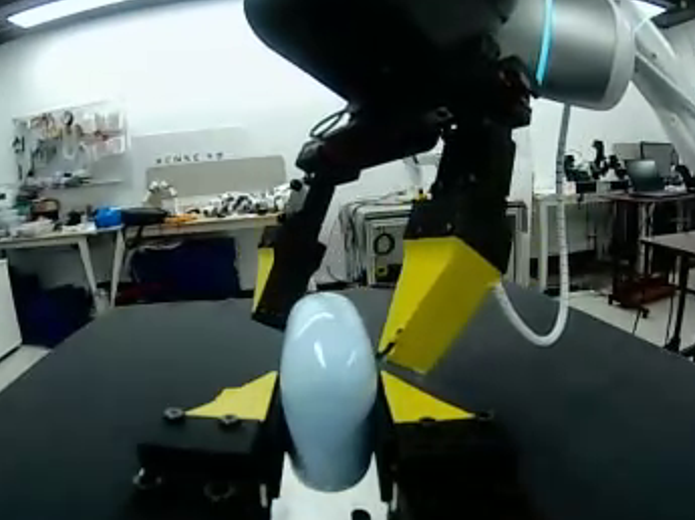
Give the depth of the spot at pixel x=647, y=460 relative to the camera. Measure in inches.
8 in.
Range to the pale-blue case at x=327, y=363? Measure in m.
0.09 m.
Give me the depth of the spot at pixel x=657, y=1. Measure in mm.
2612 mm.
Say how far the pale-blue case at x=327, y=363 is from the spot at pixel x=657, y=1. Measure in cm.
453 cm.
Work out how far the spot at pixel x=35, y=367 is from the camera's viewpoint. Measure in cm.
40 cm.
